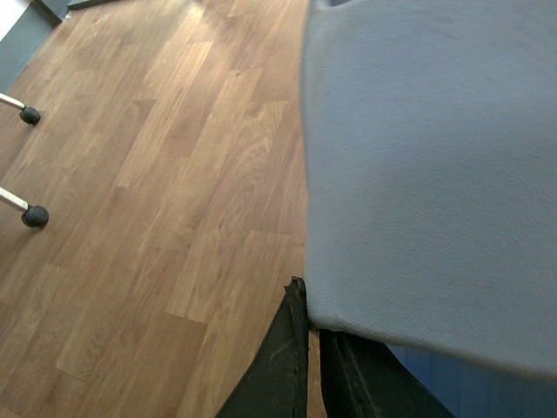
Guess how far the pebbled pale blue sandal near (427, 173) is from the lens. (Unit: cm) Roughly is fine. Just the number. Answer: 6
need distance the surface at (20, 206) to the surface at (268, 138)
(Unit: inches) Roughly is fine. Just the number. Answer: 29
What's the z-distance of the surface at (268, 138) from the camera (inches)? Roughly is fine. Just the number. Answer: 31
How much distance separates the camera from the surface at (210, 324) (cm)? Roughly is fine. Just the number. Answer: 63
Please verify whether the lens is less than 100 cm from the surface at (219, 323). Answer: Yep
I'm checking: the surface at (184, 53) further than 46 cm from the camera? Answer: Yep
